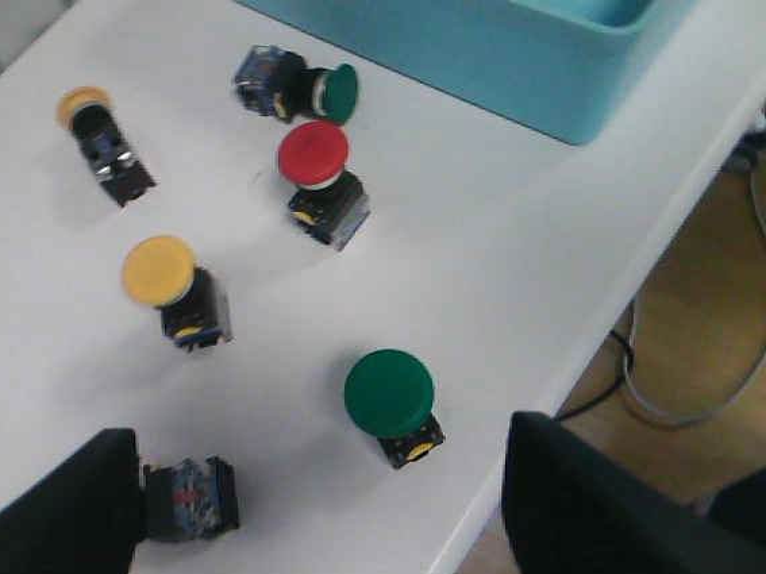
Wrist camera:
Depth estimate for the small red button, please. (Unit: m) 0.341
Verify: width of the small red button > 0.05 m? Return a boolean. false
